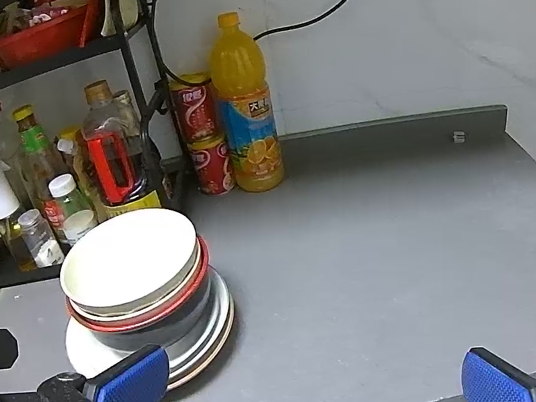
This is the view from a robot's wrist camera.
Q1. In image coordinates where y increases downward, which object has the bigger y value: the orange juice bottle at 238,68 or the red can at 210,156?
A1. the red can

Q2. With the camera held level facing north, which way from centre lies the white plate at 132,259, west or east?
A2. west

